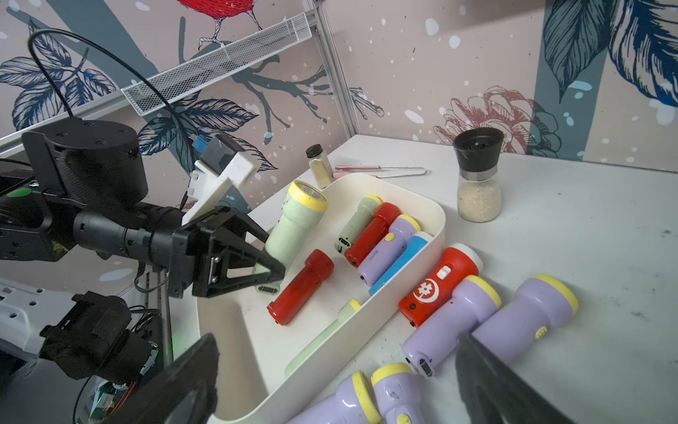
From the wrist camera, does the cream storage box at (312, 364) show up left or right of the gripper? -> It's left for the cream storage box at (312, 364).
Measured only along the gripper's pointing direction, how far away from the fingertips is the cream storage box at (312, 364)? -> Approx. 10.0 cm.
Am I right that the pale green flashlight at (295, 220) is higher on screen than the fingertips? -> Yes.
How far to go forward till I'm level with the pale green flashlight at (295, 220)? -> Something like 15.3 cm.
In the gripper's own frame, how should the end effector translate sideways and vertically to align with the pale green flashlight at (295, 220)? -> Shift 4.5 cm left and 3.2 cm down.
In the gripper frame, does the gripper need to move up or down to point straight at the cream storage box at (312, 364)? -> Go down.
